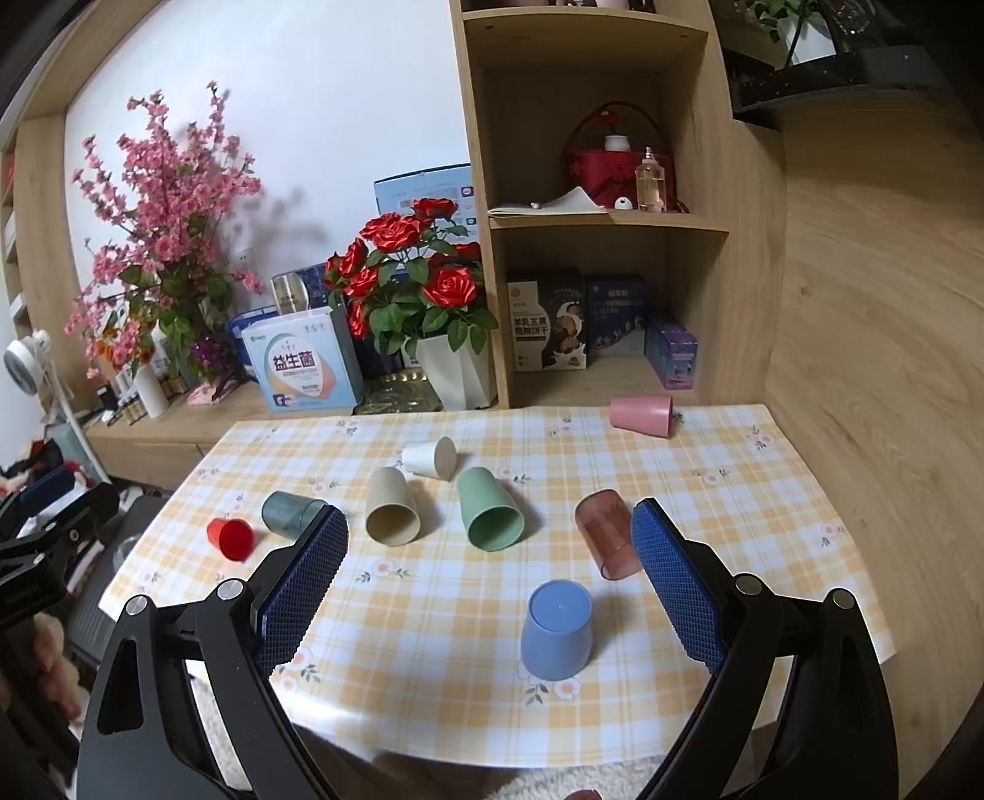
Input: If y increases upward from the bottom of the image, is the y of the blue cup near (555, 645) minus the y of the translucent brown cup near (603, 517) negative or positive?
A. negative B. positive
Output: A. negative
Input: Compared with the spot now at the image centre, does the pink cup near (647, 415) slip out of the picture earlier or later when the camera turns left?
A. earlier B. later
Output: A. earlier
Input: If a person has spotted the pink cup near (647, 415), is looking leftward in the picture the right advice for finding the green cup near (476, 482)?
A. no B. yes
Output: B. yes
